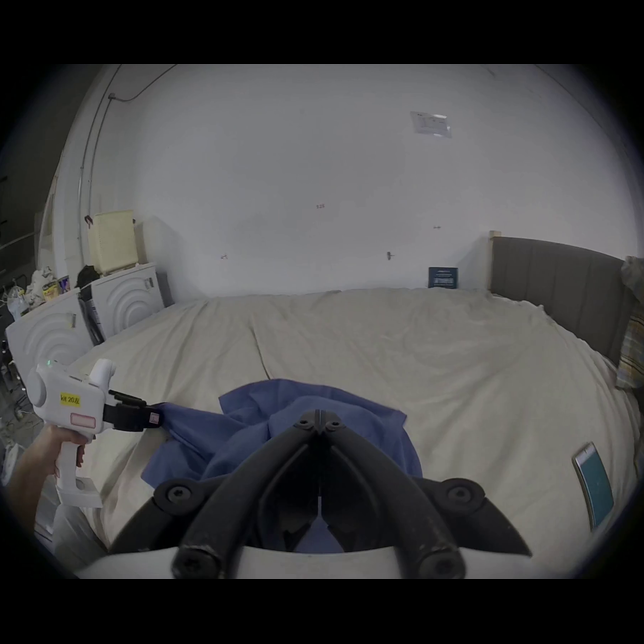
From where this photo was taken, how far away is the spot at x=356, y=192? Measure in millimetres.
896 millimeters from the camera.

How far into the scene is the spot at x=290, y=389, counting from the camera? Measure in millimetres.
Approximately 332 millimeters.

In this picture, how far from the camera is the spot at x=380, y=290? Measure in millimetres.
Roughly 966 millimeters.

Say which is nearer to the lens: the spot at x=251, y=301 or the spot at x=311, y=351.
The spot at x=311, y=351 is closer.

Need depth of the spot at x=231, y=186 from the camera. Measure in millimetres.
Roughly 969 millimeters.

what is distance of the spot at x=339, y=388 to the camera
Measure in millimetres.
It's roughly 356 millimeters from the lens.

